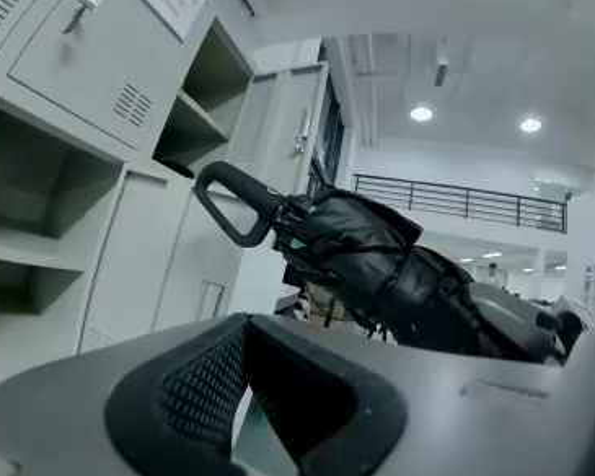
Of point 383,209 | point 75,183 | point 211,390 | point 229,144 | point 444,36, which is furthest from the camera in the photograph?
point 444,36

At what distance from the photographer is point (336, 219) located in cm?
20.7

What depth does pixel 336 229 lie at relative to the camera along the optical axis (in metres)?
0.202

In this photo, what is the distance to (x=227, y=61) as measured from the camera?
608mm

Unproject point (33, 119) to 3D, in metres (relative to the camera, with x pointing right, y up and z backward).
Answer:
(-0.358, 0.154, -0.194)

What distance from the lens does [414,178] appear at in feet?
21.220

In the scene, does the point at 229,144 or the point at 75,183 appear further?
the point at 229,144

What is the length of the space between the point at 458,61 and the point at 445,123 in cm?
193.9

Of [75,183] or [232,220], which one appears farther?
[75,183]

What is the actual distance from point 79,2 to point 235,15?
1.282 meters

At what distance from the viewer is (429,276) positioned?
0.185 metres

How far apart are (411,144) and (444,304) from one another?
7530mm

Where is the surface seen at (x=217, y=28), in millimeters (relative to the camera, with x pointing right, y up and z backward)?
(-187, 546, -482)

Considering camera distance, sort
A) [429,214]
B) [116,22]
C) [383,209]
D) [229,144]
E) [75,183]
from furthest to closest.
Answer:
[429,214] → [229,144] → [75,183] → [116,22] → [383,209]

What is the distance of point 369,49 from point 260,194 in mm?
4901

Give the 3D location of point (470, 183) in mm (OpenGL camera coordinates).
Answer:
(4580, 1276, -5974)

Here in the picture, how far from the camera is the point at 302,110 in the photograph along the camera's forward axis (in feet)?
1.988

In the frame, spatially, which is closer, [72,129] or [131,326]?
[72,129]

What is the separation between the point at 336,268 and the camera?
0.201 m

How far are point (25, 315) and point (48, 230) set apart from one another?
23.2 centimetres

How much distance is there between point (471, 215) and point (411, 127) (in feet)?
9.242

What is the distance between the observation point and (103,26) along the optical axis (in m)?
0.227

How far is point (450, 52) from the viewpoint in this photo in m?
3.446
